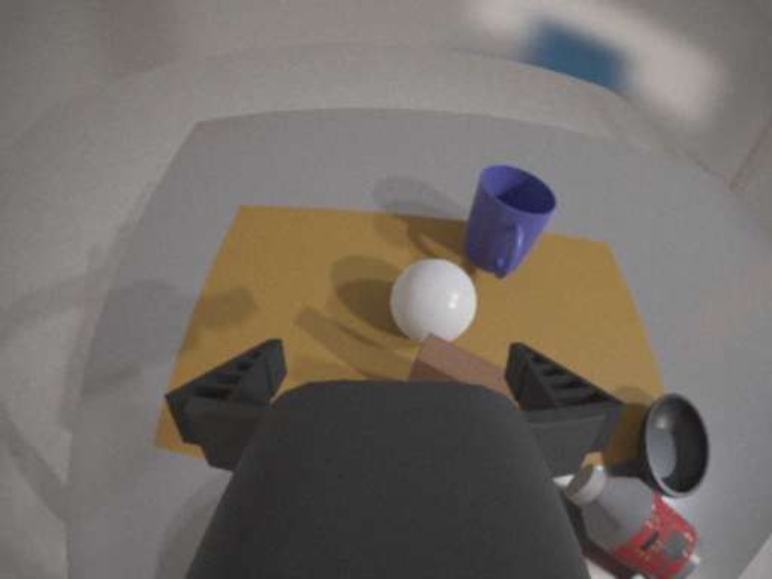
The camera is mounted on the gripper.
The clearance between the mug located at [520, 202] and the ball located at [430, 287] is 3.7 cm.
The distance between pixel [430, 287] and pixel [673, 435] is 29.5 cm.
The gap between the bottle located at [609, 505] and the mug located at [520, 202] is 17.2 cm.
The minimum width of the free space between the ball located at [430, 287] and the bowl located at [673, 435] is 18.5 cm.
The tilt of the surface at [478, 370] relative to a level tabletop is 0°.
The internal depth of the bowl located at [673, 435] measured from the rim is 2.8 cm.
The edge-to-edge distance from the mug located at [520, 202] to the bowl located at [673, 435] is 18.3 cm.
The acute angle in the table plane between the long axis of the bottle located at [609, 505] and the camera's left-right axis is 45°.
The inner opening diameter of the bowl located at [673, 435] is 9.3 cm.
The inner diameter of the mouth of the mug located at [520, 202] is 7.4 cm.
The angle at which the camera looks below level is 53°.
